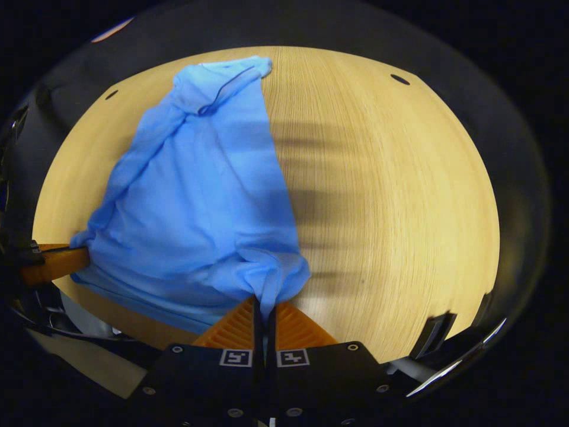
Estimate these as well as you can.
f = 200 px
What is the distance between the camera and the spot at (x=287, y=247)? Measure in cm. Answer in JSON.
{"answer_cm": 16.9}
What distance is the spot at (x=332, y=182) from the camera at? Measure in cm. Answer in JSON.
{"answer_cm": 19.5}
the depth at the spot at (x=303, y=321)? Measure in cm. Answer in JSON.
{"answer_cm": 10.5}
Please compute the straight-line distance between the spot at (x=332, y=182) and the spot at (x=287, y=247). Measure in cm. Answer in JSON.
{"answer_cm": 9.1}
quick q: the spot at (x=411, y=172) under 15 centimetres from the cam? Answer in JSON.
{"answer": false}
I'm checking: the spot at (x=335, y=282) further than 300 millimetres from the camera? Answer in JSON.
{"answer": false}
